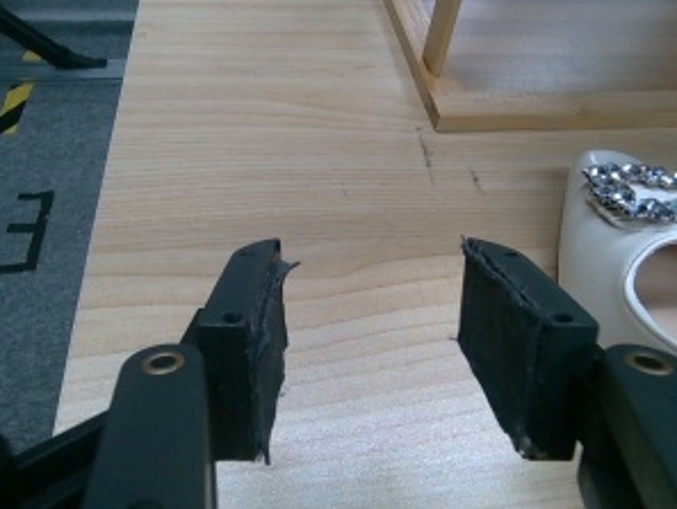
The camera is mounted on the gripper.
1. I want to know how far pixel column 400, row 39 is from the camera. Use metres. Tell me briefly.
The camera is 0.303 metres from pixel column 400, row 39.
2. I want to know how far pixel column 541, row 28 is from the camera. Use metres. Tell me briefly.
The camera is 0.323 metres from pixel column 541, row 28.
3. I want to know how far pixel column 377, row 243 is from the camera. Use metres. Tell me briefly.
The camera is 0.207 metres from pixel column 377, row 243.
4. I want to know how far pixel column 254, row 373 is from the camera. Use metres. Tell me briefly.
The camera is 0.075 metres from pixel column 254, row 373.
